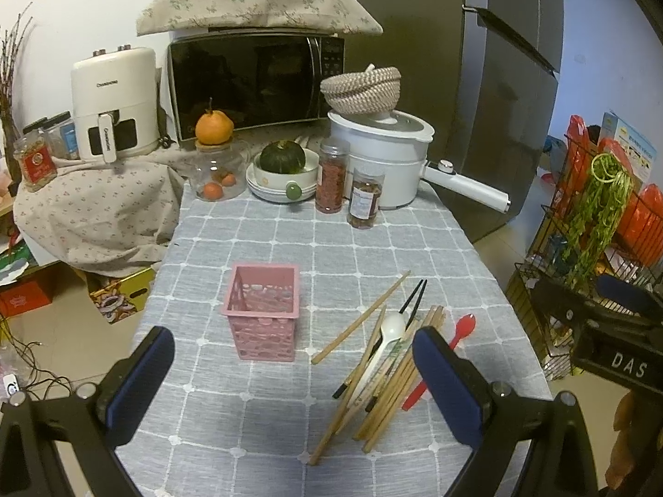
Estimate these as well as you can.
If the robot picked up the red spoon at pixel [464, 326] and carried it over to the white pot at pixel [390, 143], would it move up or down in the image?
Up.
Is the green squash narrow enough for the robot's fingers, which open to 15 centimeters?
Yes.
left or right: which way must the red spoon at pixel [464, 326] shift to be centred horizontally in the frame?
Left.
